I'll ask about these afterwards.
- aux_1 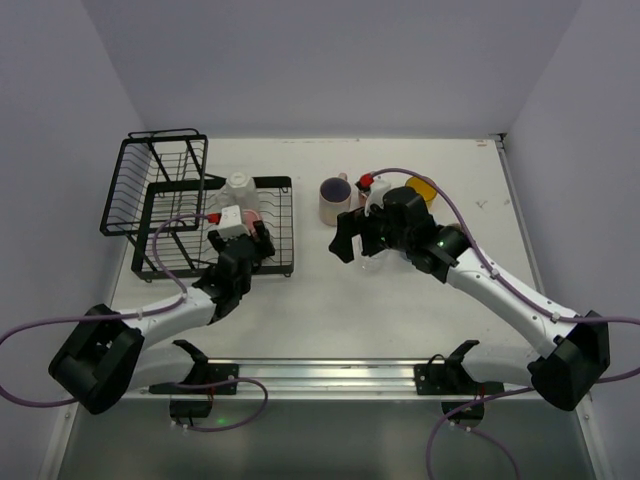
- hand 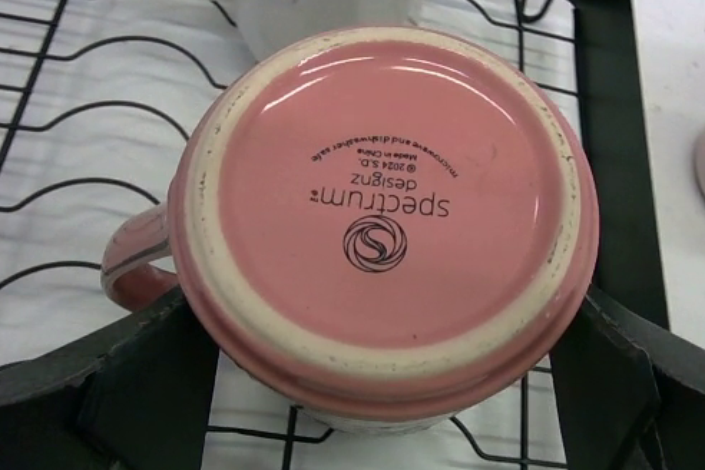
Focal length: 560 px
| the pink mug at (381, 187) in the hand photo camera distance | 10.9 cm |
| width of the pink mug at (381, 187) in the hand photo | 8.0 cm |
